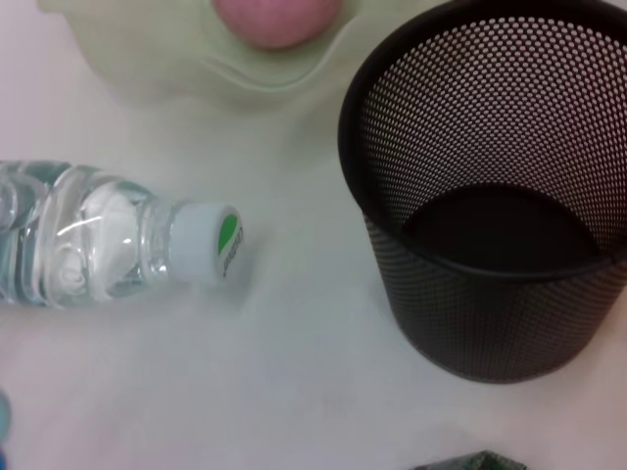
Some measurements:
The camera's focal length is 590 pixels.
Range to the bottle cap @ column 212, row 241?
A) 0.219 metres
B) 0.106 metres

A) 0.219 metres

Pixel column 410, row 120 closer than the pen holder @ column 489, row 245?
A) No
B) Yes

B) Yes

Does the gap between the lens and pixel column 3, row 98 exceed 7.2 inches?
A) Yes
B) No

A) Yes

